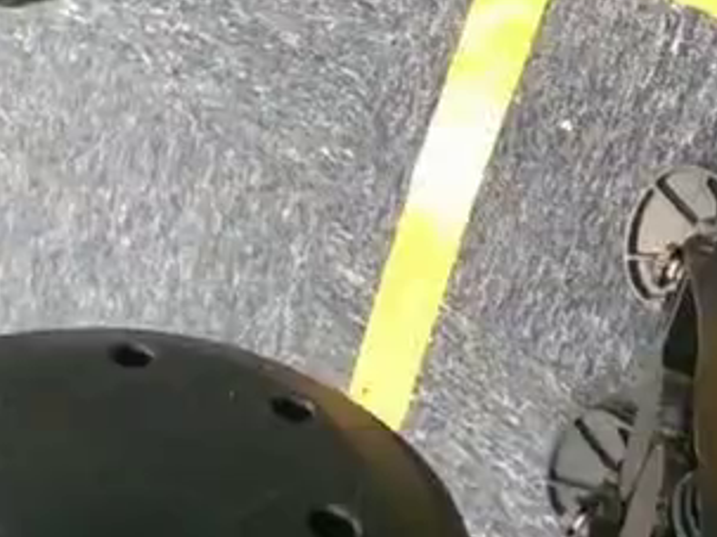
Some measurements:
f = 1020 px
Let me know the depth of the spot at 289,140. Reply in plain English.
It's roughly 73.5 cm from the lens.

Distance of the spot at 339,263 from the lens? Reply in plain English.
Its depth is about 72.8 cm.

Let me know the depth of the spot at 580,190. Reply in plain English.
The depth is 57.5 cm.

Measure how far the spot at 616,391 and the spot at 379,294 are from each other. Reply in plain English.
About 18.8 cm.

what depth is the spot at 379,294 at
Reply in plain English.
The depth is 70.8 cm.

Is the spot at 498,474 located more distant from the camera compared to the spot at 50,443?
yes

